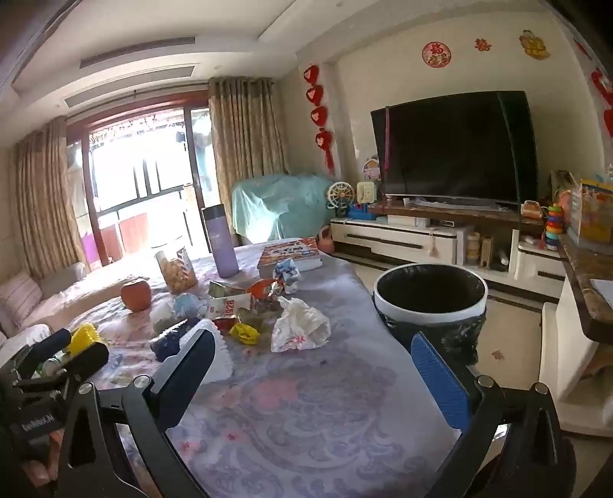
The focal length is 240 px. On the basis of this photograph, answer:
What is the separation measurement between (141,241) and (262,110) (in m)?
2.42

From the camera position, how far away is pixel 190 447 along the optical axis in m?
0.16

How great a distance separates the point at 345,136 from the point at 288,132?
34.69 inches

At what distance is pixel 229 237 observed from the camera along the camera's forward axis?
1.974 ft

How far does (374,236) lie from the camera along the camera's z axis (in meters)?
1.72

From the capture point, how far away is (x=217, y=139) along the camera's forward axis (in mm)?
2140

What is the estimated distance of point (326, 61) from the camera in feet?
5.49

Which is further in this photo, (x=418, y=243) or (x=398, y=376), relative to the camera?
(x=418, y=243)

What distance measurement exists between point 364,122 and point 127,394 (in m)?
2.22

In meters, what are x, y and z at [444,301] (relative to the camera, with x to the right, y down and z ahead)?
(0.267, 0.078, 0.419)

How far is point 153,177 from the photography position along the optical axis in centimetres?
264.1

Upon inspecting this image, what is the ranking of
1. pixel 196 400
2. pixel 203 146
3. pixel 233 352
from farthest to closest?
pixel 203 146 > pixel 233 352 > pixel 196 400

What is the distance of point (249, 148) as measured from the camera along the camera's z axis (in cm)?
240.4

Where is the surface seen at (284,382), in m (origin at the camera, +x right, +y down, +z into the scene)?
(-0.032, 0.138, 0.248)

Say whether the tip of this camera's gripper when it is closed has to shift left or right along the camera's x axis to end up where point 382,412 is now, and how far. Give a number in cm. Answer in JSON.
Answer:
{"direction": "right", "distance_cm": 6.7}

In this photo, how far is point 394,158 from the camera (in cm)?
152.8

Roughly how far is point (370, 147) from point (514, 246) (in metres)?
1.41

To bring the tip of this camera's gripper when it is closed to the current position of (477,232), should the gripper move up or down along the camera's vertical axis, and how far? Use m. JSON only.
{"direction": "up", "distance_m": 0.219}

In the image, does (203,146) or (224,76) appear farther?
(203,146)

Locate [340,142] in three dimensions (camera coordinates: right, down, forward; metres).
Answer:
(0.269, -1.132, 2.017)

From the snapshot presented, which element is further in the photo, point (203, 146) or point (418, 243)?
point (203, 146)

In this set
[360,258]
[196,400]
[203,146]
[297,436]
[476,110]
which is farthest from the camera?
[203,146]

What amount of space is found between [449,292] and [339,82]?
225.1cm

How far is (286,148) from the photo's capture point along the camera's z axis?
8.757 feet

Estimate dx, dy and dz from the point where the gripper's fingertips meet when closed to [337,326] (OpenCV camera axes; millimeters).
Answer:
(36, 56, 203)

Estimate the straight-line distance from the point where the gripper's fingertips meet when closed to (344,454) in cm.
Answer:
13.3

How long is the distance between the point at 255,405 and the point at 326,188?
79.51 inches
